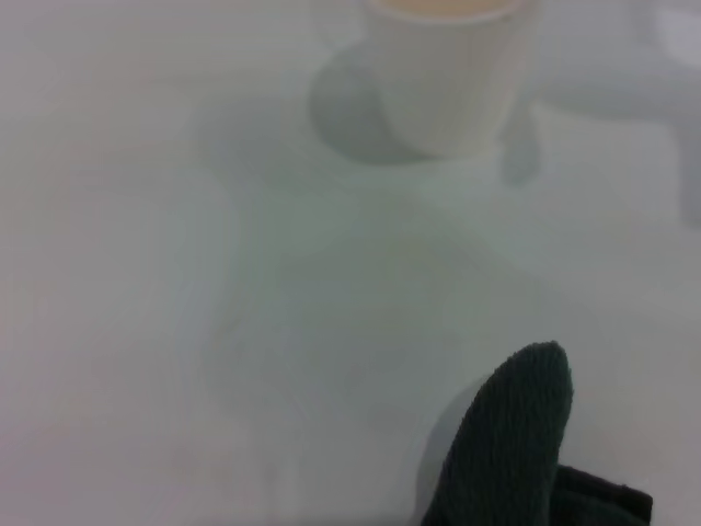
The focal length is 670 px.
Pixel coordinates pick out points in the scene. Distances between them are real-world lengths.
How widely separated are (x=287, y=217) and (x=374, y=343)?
0.064m

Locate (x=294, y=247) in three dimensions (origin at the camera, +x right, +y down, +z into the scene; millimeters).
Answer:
(-19, -7, 260)

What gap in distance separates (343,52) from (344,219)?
87 mm

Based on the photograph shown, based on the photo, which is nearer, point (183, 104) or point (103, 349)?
point (103, 349)

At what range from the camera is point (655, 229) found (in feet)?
0.815

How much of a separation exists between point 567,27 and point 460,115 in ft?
0.290

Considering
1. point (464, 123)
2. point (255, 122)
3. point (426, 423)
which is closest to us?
point (426, 423)

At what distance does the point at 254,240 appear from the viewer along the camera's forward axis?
0.263 metres

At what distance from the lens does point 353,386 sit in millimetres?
233

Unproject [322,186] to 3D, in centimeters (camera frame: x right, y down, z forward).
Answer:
(-0.8, -3.2, 27.1)

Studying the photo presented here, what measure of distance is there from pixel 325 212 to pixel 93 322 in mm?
98

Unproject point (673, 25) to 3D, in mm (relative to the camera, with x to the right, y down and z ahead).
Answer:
(142, -104, 291)

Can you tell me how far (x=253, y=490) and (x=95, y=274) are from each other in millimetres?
106

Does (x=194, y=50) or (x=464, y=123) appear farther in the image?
(x=194, y=50)

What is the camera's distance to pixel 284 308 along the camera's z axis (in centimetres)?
24.9

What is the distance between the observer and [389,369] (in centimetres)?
23.4

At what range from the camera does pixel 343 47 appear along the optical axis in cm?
30.4

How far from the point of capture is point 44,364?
0.813 feet

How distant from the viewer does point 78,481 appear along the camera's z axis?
22.7 cm

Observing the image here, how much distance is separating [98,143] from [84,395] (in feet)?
0.371

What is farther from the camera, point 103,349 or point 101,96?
point 101,96

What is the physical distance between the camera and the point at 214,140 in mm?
287

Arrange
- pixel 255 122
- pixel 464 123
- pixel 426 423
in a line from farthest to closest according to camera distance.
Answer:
pixel 255 122 > pixel 464 123 > pixel 426 423
